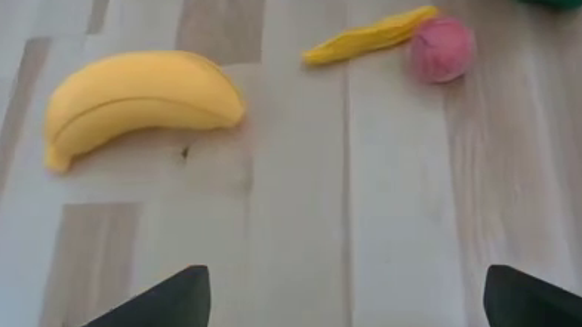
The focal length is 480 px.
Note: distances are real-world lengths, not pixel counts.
<question>I'd like to know the distance between the spot at pixel [243, 77] and the spot at pixel [368, 323].</question>
<answer>Around 5.2 in.</answer>
<question>Camera distance of the spot at pixel [326, 145]?</question>
<answer>It's roughly 8.7 in from the lens.</answer>
<question>what depth is the spot at pixel [92, 238] at</question>
<answer>Somewhere near 8.5 in.</answer>
<question>I need to know which is nearer the camera, the spot at pixel [368, 323] or the spot at pixel [97, 67].</question>
<answer>That's the spot at pixel [368, 323].</answer>
<question>At what distance from the camera does the spot at pixel [129, 110] appear?</question>
<answer>About 8.5 in.</answer>
<question>How far into the scene is the spot at pixel [243, 77], counting from the camera?</question>
<answer>Its depth is about 9.6 in.</answer>
